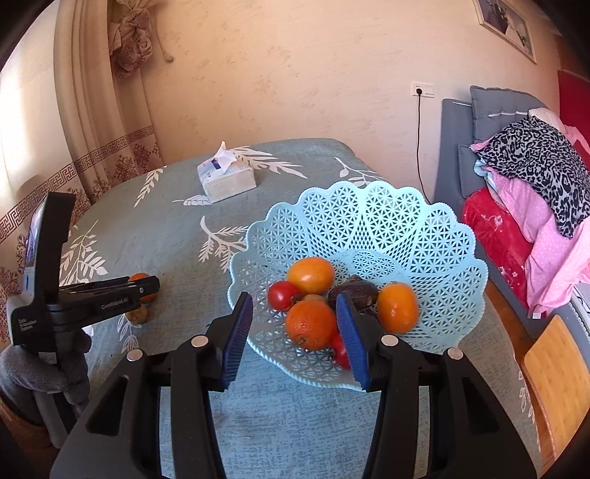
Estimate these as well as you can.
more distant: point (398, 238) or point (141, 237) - point (141, 237)
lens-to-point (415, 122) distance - 42.5 inches
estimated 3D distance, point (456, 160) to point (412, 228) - 51.8 inches
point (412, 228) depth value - 8.6 inches
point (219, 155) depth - 16.7 inches
